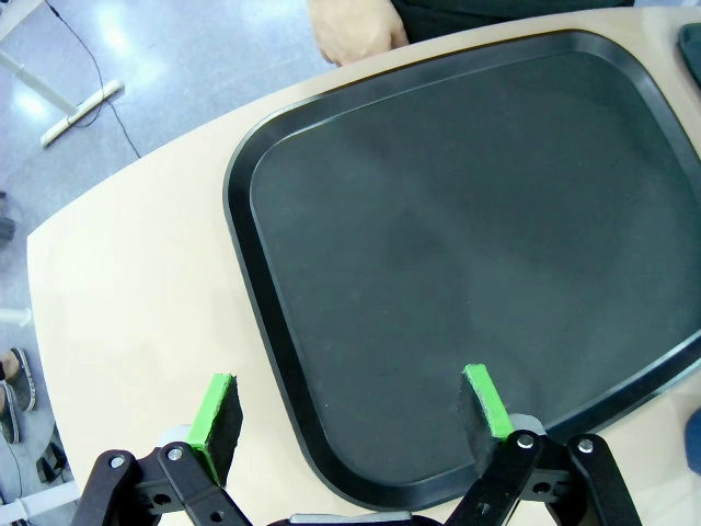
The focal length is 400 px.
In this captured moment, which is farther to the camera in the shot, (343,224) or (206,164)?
(206,164)

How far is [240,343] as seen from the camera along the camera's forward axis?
0.783 feet

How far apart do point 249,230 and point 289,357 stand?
0.08m

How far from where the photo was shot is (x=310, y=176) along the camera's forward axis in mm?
249

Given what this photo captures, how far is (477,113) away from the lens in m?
0.24

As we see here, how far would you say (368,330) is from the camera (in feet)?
0.75

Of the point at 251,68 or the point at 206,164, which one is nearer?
the point at 206,164

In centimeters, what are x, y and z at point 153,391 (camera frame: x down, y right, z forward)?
(8.3, -13.3, 23.8)

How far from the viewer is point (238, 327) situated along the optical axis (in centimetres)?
24.1

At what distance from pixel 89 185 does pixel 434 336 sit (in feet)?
5.14

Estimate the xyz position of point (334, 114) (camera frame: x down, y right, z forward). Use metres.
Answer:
(-0.105, -0.010, 0.255)

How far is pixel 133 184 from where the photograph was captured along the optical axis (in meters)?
0.27

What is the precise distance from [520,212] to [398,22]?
0.22 meters

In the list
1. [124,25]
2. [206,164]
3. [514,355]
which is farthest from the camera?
[124,25]

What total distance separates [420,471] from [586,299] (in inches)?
5.75

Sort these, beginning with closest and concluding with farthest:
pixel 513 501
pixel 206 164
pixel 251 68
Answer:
1. pixel 513 501
2. pixel 206 164
3. pixel 251 68

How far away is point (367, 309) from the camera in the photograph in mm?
231

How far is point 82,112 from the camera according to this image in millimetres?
1349

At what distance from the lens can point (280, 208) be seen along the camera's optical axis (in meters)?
0.25

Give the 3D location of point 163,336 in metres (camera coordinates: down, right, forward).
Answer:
(0.045, -0.125, 0.244)

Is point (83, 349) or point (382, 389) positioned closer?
point (382, 389)

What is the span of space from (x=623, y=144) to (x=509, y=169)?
10.0 centimetres

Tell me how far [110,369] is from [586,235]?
340 mm
